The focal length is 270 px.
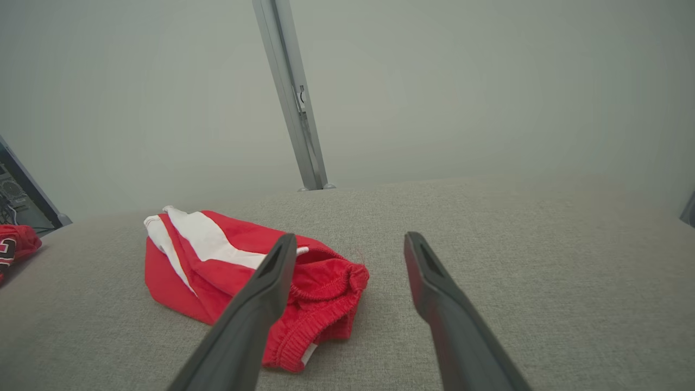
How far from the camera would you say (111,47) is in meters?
0.61

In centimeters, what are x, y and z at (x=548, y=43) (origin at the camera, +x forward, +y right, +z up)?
(51.3, 40.5, 35.0)

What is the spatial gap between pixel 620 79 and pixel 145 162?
1204mm

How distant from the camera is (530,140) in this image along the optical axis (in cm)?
62.0

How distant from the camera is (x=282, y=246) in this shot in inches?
3.75

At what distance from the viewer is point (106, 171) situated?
82.1 centimetres

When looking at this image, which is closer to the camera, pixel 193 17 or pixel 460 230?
pixel 460 230

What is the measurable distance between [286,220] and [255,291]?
300 mm

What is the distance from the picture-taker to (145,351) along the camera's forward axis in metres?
0.22

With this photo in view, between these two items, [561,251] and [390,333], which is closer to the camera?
[390,333]

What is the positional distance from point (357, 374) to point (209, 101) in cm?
71.9

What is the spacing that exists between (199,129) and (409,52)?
1.831ft

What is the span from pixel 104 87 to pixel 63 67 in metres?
0.12

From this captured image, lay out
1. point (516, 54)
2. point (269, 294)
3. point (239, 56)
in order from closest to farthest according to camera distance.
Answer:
point (269, 294), point (516, 54), point (239, 56)

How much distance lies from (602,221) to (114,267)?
22.93 inches

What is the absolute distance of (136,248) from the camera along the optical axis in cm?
36.6

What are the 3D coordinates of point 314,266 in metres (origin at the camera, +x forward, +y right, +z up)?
(0.204, -0.024, -0.037)

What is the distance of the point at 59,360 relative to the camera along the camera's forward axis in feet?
0.75

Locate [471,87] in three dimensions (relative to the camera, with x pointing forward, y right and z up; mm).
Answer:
(580, 275, 289)

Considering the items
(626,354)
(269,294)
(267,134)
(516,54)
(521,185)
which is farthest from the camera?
(267,134)

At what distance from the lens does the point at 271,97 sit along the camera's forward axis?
0.65 metres

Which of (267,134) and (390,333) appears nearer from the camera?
(390,333)

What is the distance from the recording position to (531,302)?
20.9 centimetres
